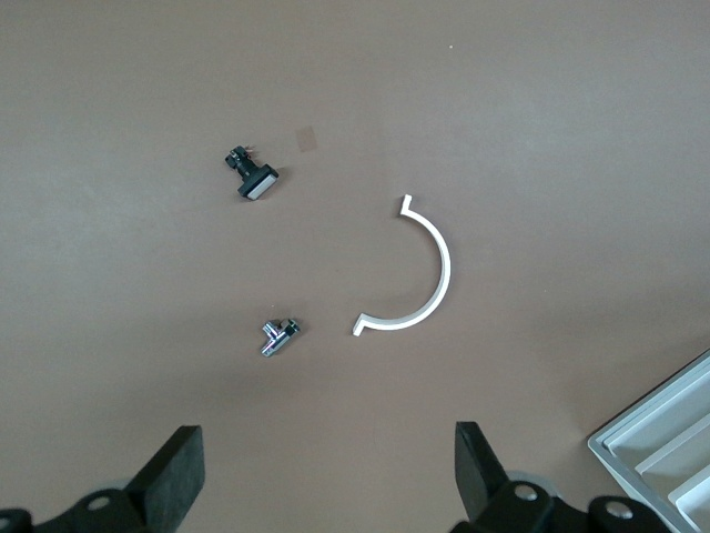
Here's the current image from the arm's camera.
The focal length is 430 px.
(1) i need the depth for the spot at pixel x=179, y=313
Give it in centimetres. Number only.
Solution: 58.3
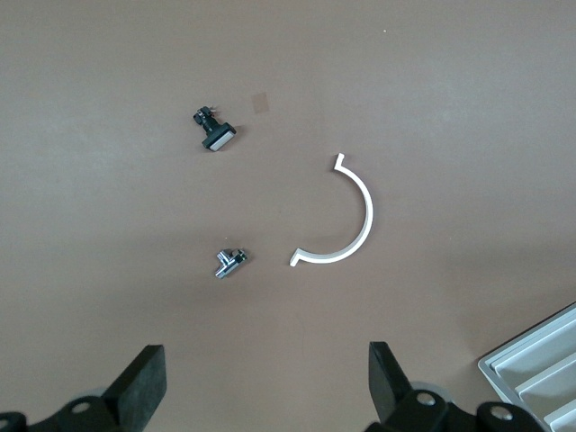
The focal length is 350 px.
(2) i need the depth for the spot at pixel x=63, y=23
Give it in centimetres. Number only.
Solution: 53.9
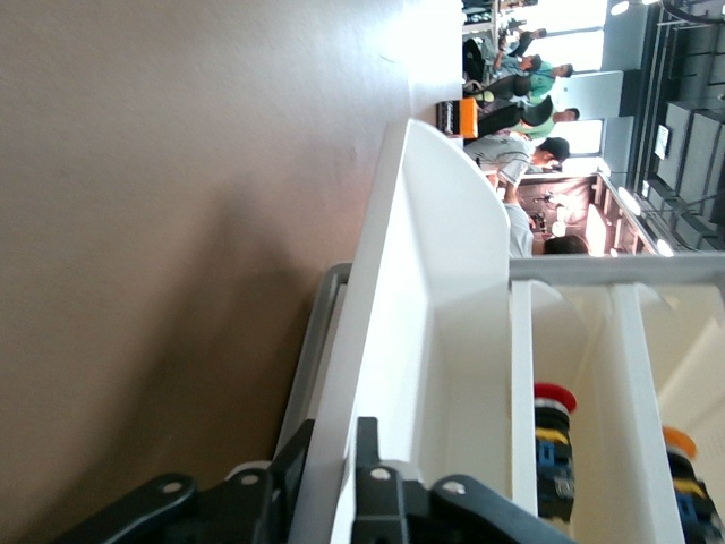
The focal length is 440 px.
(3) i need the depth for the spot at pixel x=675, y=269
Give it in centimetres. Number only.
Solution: 28.8
